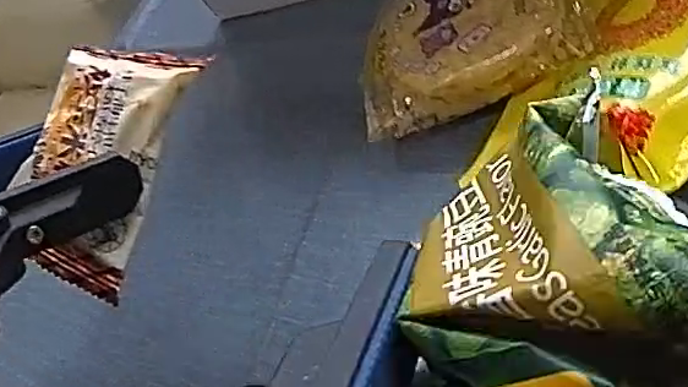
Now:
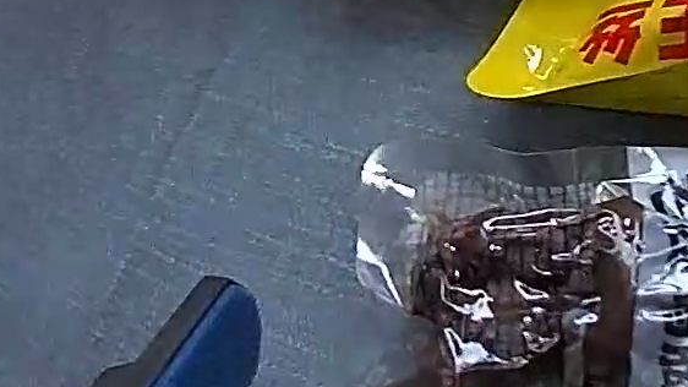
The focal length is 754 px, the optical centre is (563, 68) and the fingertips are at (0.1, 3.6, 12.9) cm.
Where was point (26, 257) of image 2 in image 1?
[197, 341]
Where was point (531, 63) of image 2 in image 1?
[498, 167]
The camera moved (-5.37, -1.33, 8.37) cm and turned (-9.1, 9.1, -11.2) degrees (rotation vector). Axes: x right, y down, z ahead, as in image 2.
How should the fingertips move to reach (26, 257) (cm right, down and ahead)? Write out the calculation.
Match in image 1: (197, 341)
Lens distortion: large, but it mostly cancels out here
With the camera's turn undone = (197, 341) rotated by (9.1, -9.1, 11.2) degrees = (15, 141)
Disparity in y = 141 - 257 = -116 px
Pixels from centre = 141 - 68 = 73 px
Depth = (focal length * move down - pixels from centre * move ahead) / disparity = (754 * (-1.33) - 73 * 8.37) / (-116) = (-1002.82 - 611.01) / (-116) = -1613.83 / (-116) = 13.9 cm
Right of the camera ~ -12.5 cm
Down from the camera ~ 4.4 cm
Offset = (right, down, depth) - fingertips = (-12.5, 4.4, 13.9) - (0.1, 3.6, 12.9) = (-12.6, 0.8, 1.0) cm
Is that point where the fingertips would close? no
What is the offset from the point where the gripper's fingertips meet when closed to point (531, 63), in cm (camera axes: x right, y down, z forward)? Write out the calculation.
Match in image 1: (498, 167)
Lens distortion: small
With the camera's turn undone = (498, 167) rotated by (9.1, -9.1, 11.2) degrees = (369, 22)
Disparity in x = 369 - 531 = -162 px
Pixels from centre = 369 - 563 = -194 px
Depth = (focal length * move right - pixels from centre * move ahead) / disparity = (754 * (-5.37) - (-194) * 8.37) / (-162) = (-4048.98 - (-1623.78)) / (-162) = -2425.2 / (-162) = 15.0 cm
Right of the camera = (x - centre x) * depth / focal length = (531 - 563) * 15.0 / 754 = -0.6 cm
Down from the camera = (y - centre y) * depth / focal length = (63 - 68) * 15.0 / 754 = -0.1 cm
Offset = (right, down, depth) - fingertips = (-0.6, -0.1, 15.0) - (0.1, 3.6, 12.9) = (-0.7, -3.7, 2.1) cm
Is that point where the fingertips would close? no
